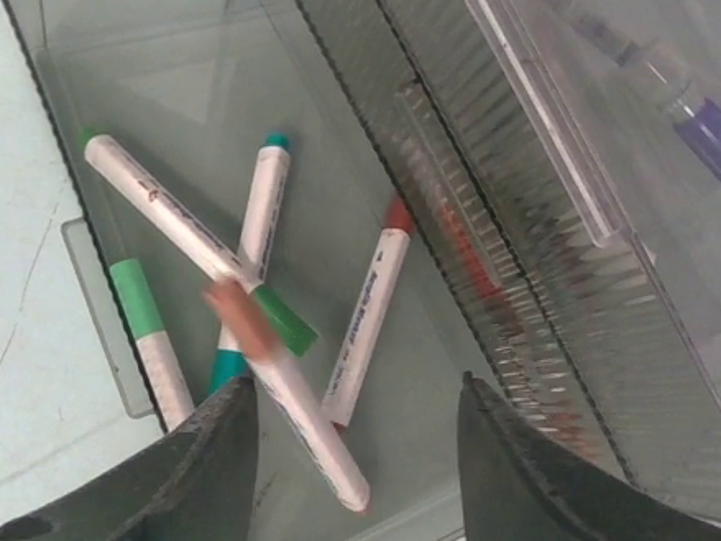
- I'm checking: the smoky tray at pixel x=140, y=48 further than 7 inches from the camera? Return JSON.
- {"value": true}
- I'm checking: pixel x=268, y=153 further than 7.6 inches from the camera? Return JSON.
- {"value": true}
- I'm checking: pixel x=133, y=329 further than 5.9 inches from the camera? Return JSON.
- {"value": true}
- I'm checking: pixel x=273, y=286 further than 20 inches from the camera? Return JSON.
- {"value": false}
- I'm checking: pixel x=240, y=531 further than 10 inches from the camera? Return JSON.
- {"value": false}
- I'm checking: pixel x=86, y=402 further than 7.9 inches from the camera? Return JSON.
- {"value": true}
